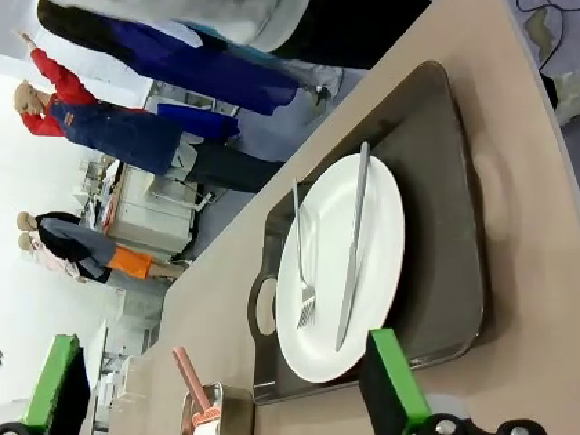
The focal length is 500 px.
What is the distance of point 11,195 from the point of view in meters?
5.335

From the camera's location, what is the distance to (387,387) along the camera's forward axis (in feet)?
0.397

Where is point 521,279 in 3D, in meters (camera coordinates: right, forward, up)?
(0.175, 0.351, -0.047)

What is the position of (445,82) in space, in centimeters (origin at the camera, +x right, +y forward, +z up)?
(15.0, 45.4, 12.8)

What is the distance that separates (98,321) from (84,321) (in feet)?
0.534

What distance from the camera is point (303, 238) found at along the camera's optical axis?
2.100 feet

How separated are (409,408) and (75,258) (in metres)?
4.712

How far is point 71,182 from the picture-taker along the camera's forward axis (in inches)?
230.19

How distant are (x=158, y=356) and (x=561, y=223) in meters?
1.146

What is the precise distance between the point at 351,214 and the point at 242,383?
0.348 meters

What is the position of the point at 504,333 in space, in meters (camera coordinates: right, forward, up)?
(0.163, 0.349, -0.086)

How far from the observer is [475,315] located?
37.2 cm

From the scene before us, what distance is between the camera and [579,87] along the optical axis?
1.170 meters

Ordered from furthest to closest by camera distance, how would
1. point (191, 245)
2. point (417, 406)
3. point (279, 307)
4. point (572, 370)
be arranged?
point (191, 245) > point (279, 307) > point (572, 370) > point (417, 406)

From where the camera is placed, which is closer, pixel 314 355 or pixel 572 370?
pixel 572 370

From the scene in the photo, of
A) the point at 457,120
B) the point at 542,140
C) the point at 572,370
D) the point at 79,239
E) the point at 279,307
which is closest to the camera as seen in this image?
the point at 572,370

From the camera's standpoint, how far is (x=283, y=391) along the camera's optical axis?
0.611 metres

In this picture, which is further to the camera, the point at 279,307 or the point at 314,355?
the point at 279,307

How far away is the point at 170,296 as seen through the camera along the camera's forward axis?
131.6 cm

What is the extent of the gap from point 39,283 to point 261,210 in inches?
203.42

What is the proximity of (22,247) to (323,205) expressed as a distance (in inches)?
201.13

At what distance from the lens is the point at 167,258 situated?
493.6 cm

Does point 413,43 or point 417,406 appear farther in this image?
point 413,43
